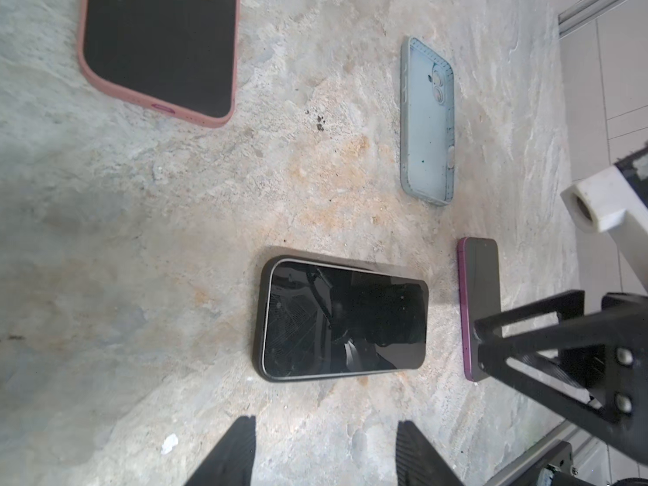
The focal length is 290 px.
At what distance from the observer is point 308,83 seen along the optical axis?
0.23 m

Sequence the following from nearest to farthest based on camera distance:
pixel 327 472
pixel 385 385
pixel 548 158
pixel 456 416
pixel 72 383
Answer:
pixel 72 383
pixel 327 472
pixel 385 385
pixel 456 416
pixel 548 158

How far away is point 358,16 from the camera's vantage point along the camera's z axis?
0.27 meters

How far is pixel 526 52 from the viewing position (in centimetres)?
50.5

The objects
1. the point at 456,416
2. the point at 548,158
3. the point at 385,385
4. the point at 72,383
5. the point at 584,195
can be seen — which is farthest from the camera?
the point at 548,158

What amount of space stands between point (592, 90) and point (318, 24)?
2.230 feet

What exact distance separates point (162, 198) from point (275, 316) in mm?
90

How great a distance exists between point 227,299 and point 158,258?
43 millimetres

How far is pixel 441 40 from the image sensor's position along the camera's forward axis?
0.35m

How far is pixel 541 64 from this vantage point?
54.1cm

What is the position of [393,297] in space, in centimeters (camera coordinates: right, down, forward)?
(5.8, 4.4, 24.3)

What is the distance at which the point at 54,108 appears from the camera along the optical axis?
0.14 m

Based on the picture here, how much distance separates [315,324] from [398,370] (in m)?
0.10

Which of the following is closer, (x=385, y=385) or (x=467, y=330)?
(x=385, y=385)

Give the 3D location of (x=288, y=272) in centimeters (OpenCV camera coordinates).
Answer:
(-2.4, 1.9, 19.0)

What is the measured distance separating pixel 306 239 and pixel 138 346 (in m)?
0.12

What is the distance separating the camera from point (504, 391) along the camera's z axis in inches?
13.70

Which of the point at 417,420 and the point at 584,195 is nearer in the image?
the point at 584,195

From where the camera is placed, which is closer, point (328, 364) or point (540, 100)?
point (328, 364)

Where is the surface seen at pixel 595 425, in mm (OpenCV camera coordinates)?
(135, 85, 139)

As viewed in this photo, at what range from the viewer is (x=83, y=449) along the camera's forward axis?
0.13 m

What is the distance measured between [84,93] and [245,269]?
0.11 m

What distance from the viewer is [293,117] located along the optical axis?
0.22 metres
